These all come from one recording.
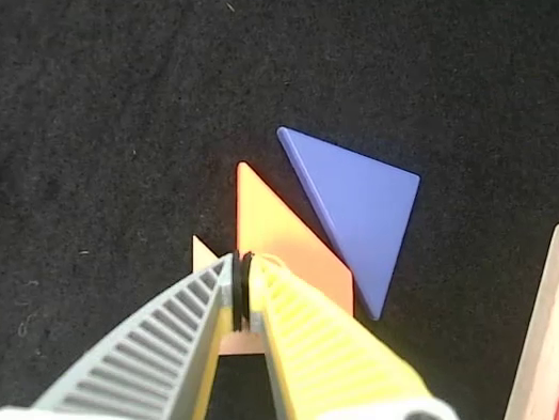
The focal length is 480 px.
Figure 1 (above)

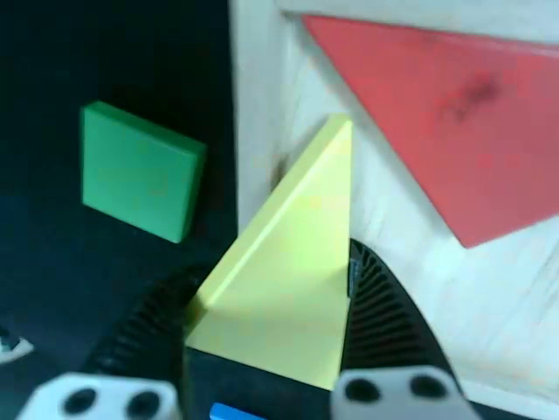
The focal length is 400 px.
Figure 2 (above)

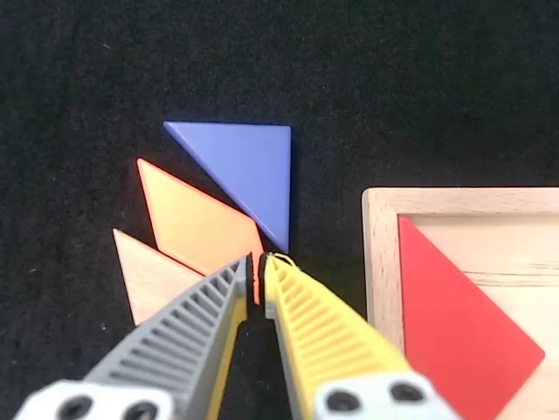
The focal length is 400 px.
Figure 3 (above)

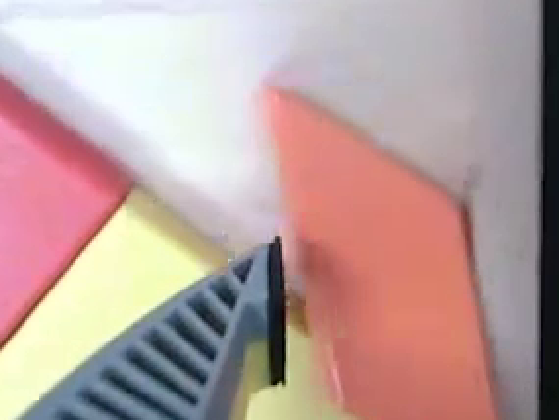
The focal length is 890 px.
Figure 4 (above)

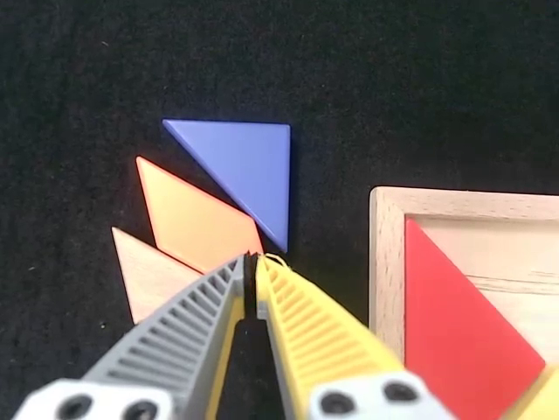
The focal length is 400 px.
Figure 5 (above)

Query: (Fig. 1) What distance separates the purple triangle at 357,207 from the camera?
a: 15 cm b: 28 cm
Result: a
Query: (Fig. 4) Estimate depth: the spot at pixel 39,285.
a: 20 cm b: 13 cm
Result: b
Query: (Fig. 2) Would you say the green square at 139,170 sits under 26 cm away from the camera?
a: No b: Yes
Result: b
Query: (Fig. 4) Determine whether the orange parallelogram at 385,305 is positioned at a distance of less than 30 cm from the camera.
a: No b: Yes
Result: b
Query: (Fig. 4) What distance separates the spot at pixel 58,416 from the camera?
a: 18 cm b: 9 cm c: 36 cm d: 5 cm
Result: b
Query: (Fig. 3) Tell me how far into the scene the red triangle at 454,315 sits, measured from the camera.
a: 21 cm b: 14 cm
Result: b
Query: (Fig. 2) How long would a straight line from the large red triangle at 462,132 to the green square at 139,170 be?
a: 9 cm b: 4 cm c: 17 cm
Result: a
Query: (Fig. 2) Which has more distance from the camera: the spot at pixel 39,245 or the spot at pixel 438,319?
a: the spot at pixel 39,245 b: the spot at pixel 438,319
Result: a
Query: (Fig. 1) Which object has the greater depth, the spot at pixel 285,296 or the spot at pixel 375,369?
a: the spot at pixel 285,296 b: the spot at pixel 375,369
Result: a
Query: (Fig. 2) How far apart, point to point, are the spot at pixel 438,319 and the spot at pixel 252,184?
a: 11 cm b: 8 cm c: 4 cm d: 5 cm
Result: b
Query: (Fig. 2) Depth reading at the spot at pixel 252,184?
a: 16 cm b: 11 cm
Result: b
